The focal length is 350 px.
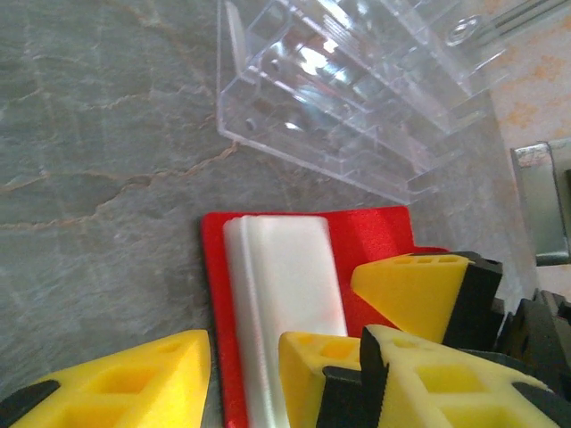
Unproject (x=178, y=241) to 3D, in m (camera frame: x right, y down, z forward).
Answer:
(-0.043, 0.011, 0.147)

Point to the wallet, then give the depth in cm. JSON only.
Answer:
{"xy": [376, 233], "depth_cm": 23.9}

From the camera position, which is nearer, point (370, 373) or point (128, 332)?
point (370, 373)

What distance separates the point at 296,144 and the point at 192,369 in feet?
0.525

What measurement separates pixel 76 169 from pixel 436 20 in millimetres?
239

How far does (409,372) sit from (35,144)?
5.15 inches

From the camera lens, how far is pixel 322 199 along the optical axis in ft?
0.733

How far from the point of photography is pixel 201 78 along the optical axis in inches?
6.94

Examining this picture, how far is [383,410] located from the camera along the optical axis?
7.5cm

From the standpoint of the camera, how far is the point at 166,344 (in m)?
0.082

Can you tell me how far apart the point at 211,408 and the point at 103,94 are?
0.133 meters

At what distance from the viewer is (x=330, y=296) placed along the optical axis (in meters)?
0.182

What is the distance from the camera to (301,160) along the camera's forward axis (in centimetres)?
21.6

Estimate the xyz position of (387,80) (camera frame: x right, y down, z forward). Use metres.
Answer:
(0.068, -0.085, 0.222)

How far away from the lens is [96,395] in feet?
0.199

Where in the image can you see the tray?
[357, 80]

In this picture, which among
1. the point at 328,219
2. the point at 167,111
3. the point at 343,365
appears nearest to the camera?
the point at 343,365

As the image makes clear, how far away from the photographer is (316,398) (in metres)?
0.103

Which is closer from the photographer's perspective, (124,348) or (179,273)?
(124,348)
